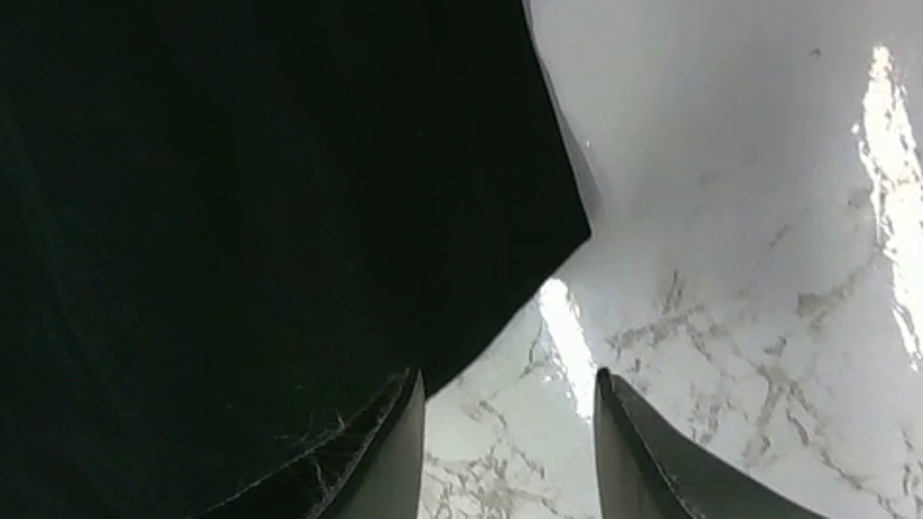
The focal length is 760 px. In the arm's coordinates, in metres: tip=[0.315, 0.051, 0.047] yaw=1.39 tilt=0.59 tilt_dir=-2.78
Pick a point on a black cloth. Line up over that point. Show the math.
Black cloth: at (236, 164)
Spot straight below the gripper: (557, 327)
Error right in the picture ≈ -0.076 m
Error up in the picture ≈ 0.037 m
Picture right, in the arm's axes = (cos(yaw), sin(yaw)) = (cos(1.39), sin(1.39)) = (0.180, 0.984)
Picture up, in the arm's axes = (-sin(yaw), cos(yaw)) = (-0.984, 0.180)
Move = error right * picture right + error up * picture up = -0.076 * (0.180, 0.984) + 0.037 * (-0.984, 0.180) = (-0.050, -0.068) m
New position = tip + move = (0.315, 0.051) + (-0.050, -0.068) = (0.265, -0.017) m
Distance to move = sqrt((-0.050)^2 + (-0.068)^2) = 0.084 m
Lined up to begin with (within 0.02 m)? 0.084 >= 0.02, so no
